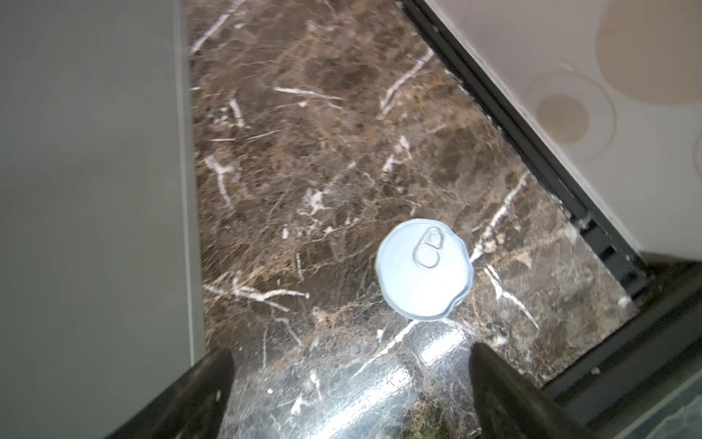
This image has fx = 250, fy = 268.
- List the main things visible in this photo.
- Pull-tab can, brown marbled surface, grey panel, patterned pale panel, dark frame, gripper fingers
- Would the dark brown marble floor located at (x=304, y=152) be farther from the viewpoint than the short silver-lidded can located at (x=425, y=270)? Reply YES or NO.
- YES
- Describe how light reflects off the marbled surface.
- The glossy surface shows bright white streaks of reflected light near the bottom of the photo.
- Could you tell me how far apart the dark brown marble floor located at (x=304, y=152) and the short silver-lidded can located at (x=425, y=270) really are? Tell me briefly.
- My estimate is 0.18 m.
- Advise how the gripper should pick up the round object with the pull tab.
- Close the fingers gently around its sides and avoid catching the pull tab.
